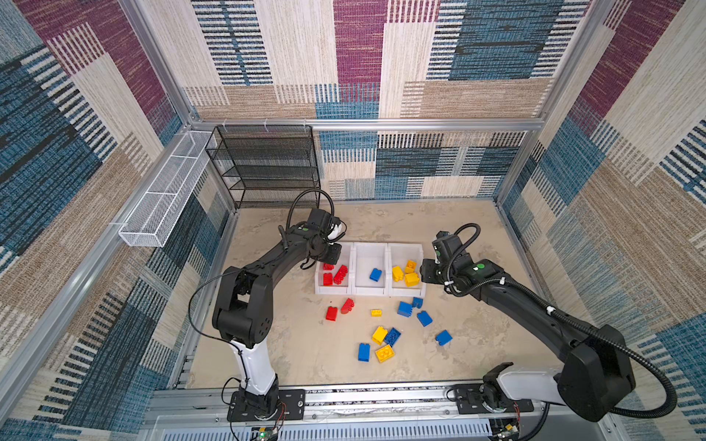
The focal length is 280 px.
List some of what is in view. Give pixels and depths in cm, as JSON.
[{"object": "blue lego in bin", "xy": [375, 275], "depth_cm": 99.5}, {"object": "red lego brick upright", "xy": [331, 313], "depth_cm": 92.2}, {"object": "blue lego brick", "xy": [417, 302], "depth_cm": 90.9}, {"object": "blue lego brick open", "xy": [404, 309], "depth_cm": 89.9}, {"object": "red curved lego brick", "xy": [348, 305], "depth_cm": 90.4}, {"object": "yellow lego brick", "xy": [380, 333], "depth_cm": 84.5}]
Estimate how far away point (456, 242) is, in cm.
65.3
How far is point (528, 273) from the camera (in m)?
1.053
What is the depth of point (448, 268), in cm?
63.2
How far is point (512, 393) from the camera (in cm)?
61.8
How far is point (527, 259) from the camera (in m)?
1.082
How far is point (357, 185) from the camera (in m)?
1.204
